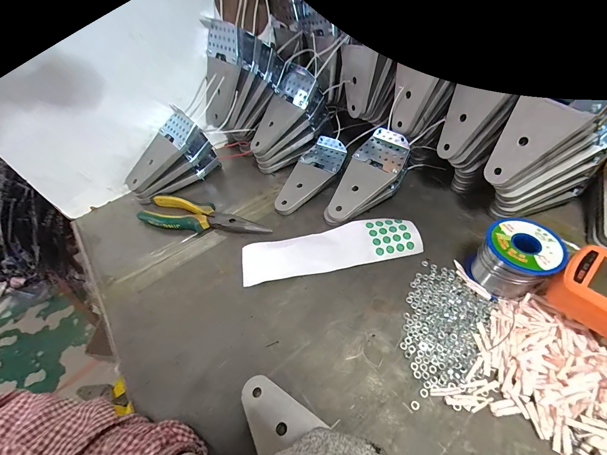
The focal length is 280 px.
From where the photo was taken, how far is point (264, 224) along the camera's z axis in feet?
1.273

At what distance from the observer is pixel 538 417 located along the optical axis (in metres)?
0.231

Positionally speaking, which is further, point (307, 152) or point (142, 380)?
point (307, 152)

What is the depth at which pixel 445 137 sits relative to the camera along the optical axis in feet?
1.173

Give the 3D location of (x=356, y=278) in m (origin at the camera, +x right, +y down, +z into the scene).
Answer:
(0.062, 0.060, 0.328)

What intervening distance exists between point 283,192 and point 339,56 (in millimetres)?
207

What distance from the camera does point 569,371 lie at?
237 mm

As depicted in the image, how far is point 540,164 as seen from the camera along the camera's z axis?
306 millimetres

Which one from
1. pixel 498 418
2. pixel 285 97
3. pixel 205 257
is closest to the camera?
pixel 498 418

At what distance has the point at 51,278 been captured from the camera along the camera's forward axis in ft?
1.713

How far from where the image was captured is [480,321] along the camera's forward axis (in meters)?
0.280

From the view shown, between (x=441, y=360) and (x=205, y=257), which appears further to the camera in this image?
(x=205, y=257)

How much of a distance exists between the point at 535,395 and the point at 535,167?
0.746 ft

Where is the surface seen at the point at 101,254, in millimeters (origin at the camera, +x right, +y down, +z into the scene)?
(-277, 38, 386)

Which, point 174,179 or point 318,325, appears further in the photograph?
point 174,179

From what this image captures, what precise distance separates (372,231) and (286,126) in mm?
205

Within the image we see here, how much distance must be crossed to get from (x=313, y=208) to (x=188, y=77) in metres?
0.400

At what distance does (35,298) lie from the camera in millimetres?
1269

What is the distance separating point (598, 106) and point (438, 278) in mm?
210

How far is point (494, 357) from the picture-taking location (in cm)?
25.8

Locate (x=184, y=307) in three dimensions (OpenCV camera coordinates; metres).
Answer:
(-0.136, 0.091, 0.320)

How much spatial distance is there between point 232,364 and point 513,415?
0.826 feet

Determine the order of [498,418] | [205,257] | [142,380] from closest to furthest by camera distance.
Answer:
1. [498,418]
2. [142,380]
3. [205,257]
